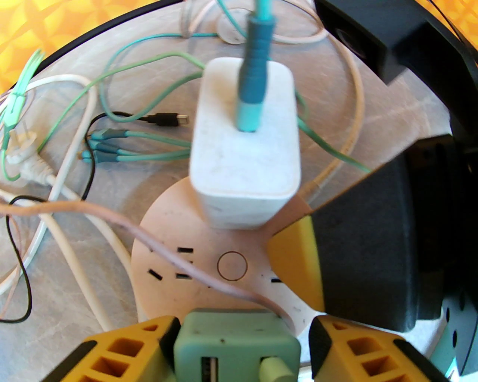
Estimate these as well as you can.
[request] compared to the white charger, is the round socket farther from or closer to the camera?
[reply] Farther.
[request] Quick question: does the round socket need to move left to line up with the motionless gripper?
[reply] No.
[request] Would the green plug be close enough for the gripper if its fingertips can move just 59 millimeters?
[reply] Yes.
